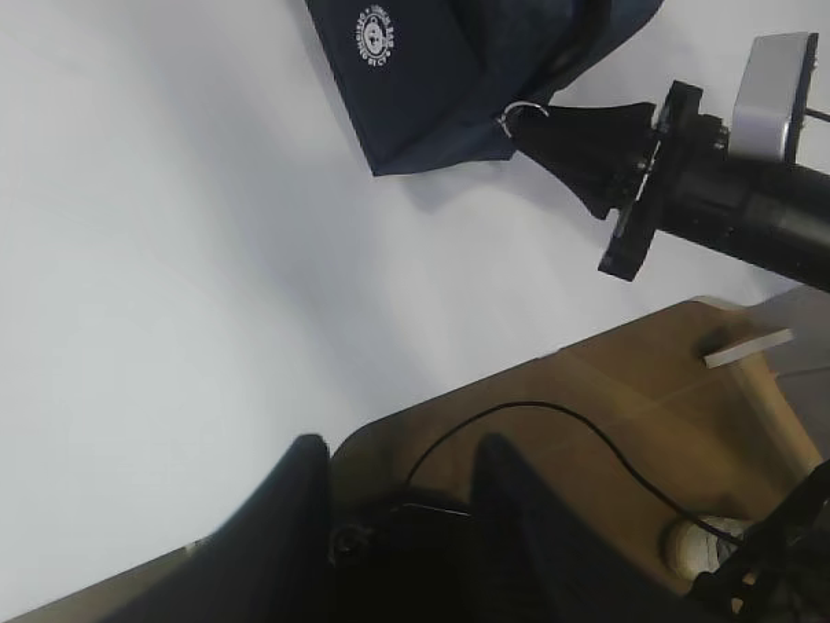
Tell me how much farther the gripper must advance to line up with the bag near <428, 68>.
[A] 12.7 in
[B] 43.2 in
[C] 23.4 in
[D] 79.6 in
A
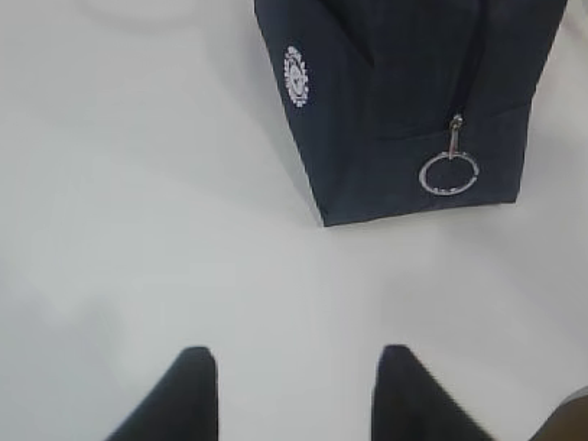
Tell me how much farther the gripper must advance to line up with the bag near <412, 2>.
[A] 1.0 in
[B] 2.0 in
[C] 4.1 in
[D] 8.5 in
D
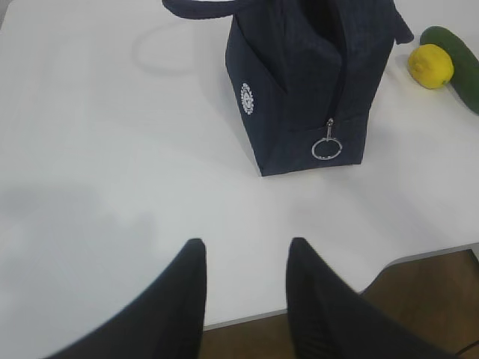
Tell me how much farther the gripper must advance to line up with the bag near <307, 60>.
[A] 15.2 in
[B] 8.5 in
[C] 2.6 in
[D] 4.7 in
B
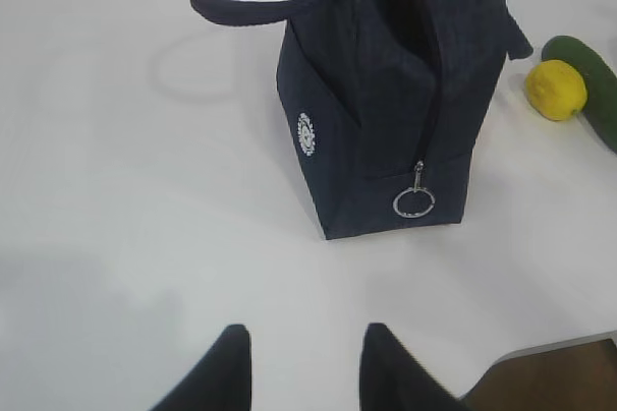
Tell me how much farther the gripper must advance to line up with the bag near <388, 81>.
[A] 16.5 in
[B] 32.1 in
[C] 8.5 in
C
